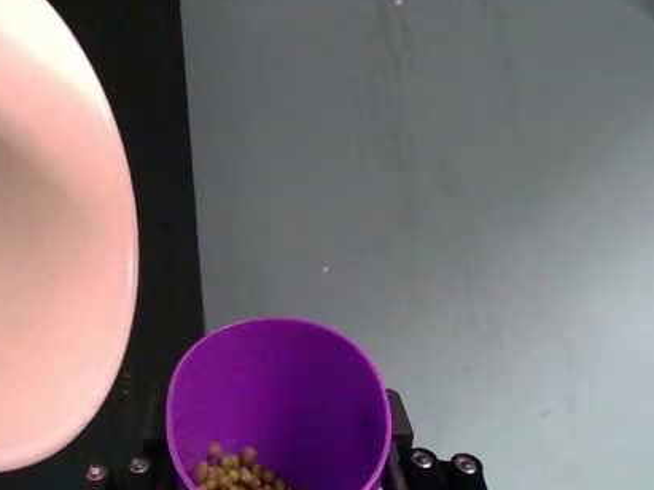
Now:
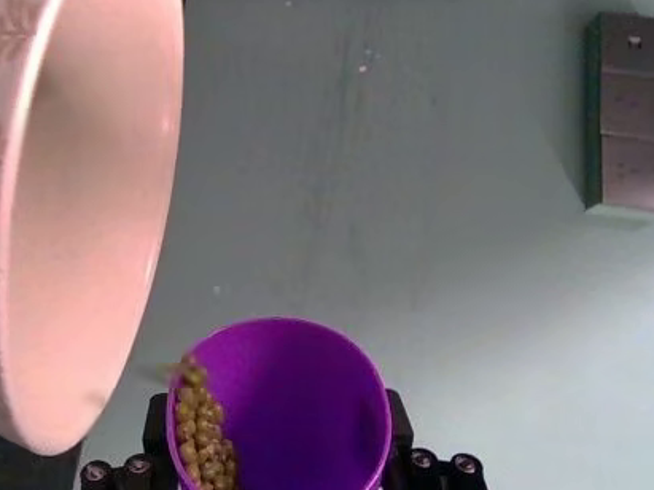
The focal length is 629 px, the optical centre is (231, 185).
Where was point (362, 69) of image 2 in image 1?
[398, 2]
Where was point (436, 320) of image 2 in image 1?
[562, 227]
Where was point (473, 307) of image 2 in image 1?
[599, 200]
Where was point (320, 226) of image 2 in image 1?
[407, 172]
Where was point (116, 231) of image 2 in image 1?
[87, 243]
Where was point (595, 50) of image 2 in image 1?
out of view
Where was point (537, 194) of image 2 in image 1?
[632, 58]
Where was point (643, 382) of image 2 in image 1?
out of view
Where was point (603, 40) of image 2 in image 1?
out of view
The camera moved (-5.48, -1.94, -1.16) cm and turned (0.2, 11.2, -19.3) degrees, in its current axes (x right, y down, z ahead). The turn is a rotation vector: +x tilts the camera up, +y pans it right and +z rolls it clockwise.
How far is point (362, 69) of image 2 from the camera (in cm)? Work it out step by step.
In image 1: (398, 2)
Lens distortion: small
Corrected for the turn = (398, 2) rotated by (-0.2, -11.2, 19.3) degrees = (321, 54)
Parallax in x = 321 − 362 = -41 px
Pixels from centre = 321 − 231 = 90 px
Depth = (focal length × move right − pixels from centre × move ahead) / parallax = (629 × (-5.48) − 90 × (-1.16)) / (-41) = (-3446.92 − (-104.4)) / (-41) = -3342.52 / (-41) = 81.5 cm
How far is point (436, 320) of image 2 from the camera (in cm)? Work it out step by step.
In image 1: (562, 227)
Lens distortion: small
Corrected for the turn = (562, 227) rotated by (-0.2, -11.2, 19.3) degrees = (391, 306)
Parallax in x = 391 − 436 = -45 px
Pixels from centre = 391 − 231 = 160 px
Depth = (focal length × move right − pixels from centre × move ahead) / parallax = (629 × (-5.48) − 160 × (-1.16)) / (-45) = (-3446.92 − (-185.6)) / (-45) = -3261.32 / (-45) = 72.5 cm
